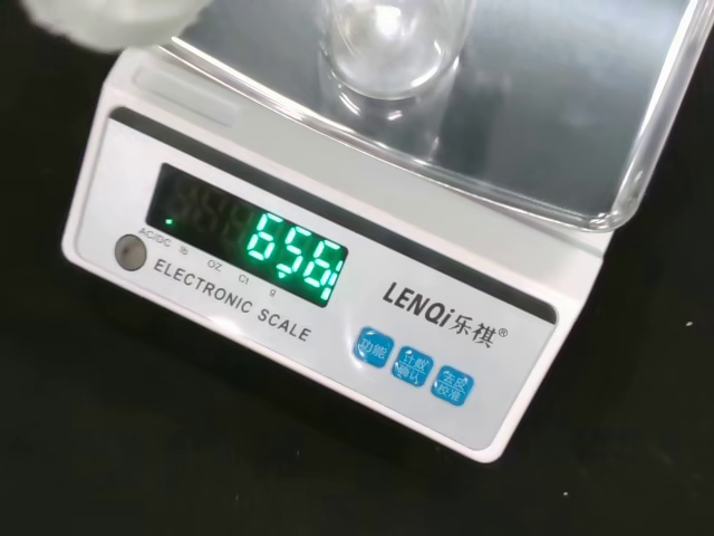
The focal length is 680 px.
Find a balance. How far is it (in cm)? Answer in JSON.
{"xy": [397, 246], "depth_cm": 24.4}
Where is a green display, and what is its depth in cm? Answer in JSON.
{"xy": [249, 237], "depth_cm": 25.5}
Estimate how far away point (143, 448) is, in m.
0.28
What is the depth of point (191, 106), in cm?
24.8
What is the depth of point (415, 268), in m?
0.24
